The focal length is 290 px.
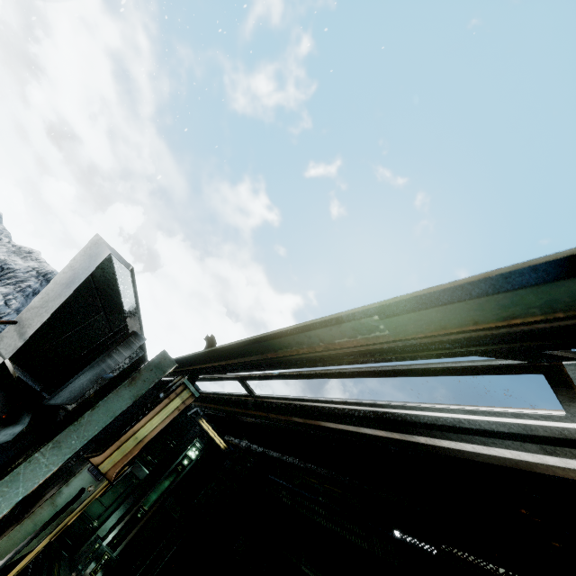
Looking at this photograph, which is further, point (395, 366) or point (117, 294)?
point (395, 366)

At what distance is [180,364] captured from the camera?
2033 millimetres

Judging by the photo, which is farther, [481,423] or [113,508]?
[113,508]

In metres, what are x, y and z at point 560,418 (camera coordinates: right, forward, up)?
(1.45, 1.54, -0.69)

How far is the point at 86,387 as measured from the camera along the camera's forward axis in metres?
2.02

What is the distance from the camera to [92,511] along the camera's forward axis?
26.7ft

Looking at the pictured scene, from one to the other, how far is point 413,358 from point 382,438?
6.39ft

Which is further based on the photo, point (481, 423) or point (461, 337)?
point (481, 423)

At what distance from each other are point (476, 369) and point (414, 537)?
4781 millimetres

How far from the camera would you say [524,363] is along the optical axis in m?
1.45

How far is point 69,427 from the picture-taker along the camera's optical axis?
1.67 metres

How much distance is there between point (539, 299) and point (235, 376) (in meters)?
3.98

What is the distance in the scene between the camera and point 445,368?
5.95 ft

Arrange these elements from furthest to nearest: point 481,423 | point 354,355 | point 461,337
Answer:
point 481,423 > point 354,355 > point 461,337

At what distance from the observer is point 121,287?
1.77 meters

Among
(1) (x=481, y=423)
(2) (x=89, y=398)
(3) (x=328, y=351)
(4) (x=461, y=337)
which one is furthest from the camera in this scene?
(2) (x=89, y=398)

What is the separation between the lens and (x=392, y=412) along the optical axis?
2404 millimetres

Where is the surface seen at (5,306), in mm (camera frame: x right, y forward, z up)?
(-10922, 11148, -714)

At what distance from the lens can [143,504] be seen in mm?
8477

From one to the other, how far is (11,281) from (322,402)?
14.7 meters

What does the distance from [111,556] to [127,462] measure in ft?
30.7

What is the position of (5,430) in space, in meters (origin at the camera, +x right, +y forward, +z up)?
(-1.58, 1.62, -0.80)

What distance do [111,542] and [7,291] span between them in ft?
32.8
